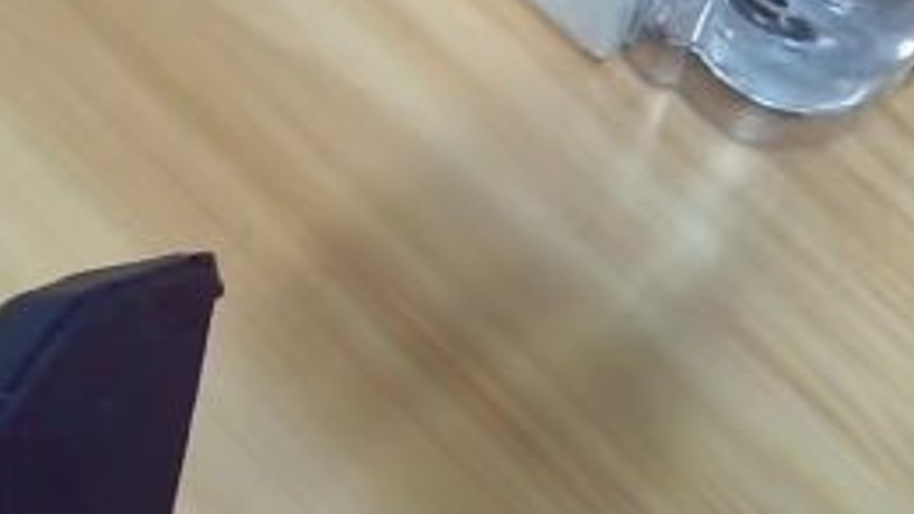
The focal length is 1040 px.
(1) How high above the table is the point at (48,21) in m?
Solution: 0.000 meters
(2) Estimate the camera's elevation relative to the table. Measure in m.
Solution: 0.283 meters
